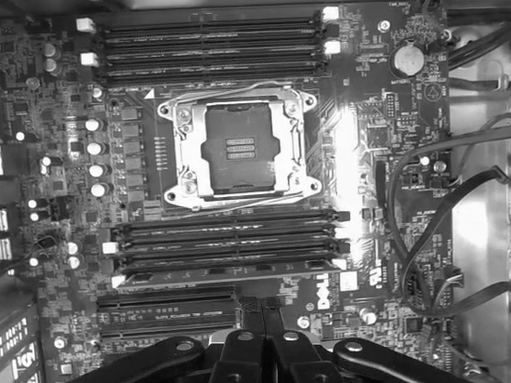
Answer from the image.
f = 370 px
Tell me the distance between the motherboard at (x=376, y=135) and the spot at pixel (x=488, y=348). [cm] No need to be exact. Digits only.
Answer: 18
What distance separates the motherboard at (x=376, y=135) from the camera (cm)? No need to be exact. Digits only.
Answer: 25
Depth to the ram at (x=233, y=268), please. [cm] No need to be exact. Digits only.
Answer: 23
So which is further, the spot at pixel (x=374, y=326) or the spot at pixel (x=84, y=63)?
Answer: spot at pixel (x=374, y=326)
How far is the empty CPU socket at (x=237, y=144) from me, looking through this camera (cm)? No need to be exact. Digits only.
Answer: 24
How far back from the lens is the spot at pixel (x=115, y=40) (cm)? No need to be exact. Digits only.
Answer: 23
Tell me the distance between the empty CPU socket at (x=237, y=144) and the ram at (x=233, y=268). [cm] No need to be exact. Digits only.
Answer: 8
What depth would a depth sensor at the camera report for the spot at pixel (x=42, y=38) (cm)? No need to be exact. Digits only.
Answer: 23
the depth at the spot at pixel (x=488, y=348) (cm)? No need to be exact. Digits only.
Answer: 27
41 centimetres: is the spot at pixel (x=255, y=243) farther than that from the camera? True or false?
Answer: false
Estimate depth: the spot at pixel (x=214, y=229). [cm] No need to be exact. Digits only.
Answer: 24
